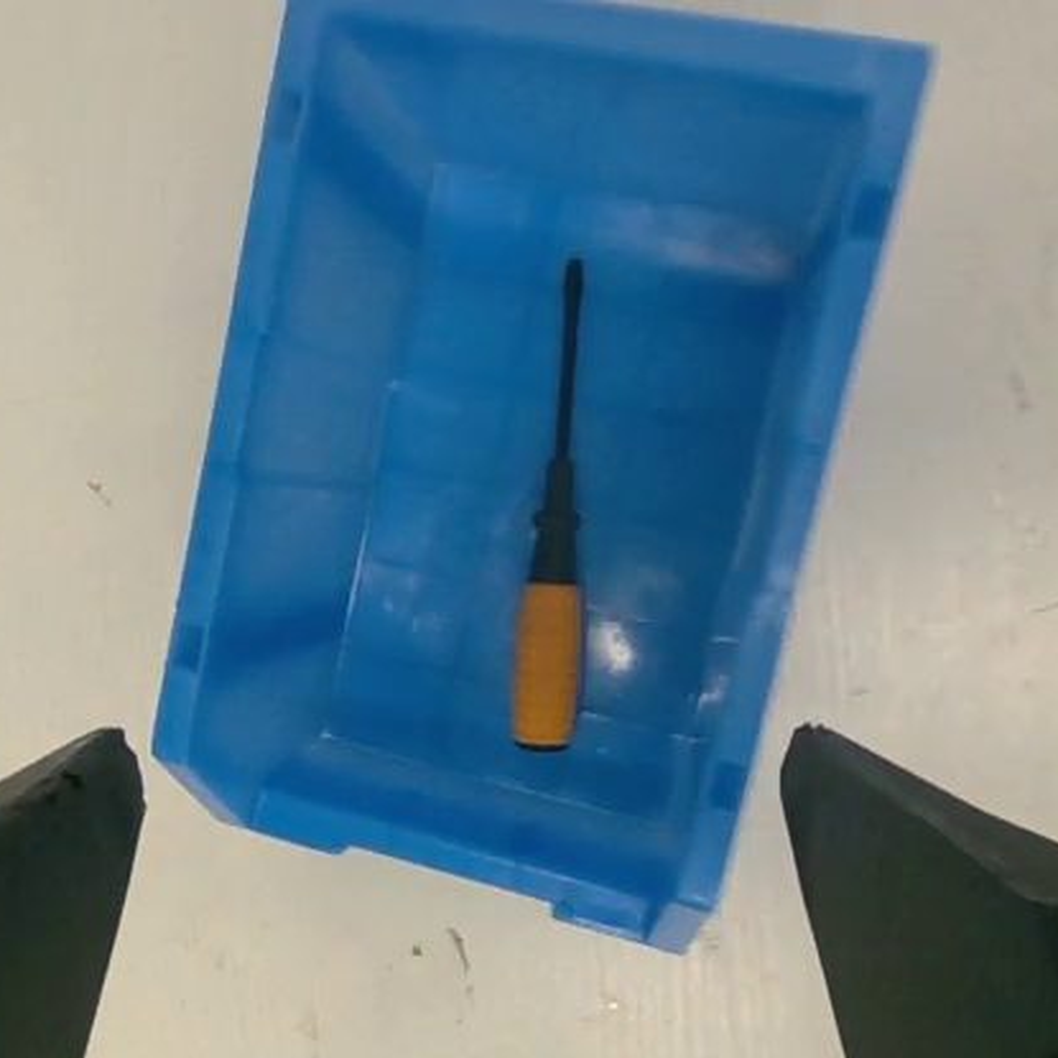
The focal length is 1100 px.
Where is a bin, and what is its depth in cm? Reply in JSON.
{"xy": [271, 511], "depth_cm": 30.3}
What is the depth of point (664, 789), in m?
0.368
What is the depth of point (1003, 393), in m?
0.343
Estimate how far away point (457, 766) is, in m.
0.382
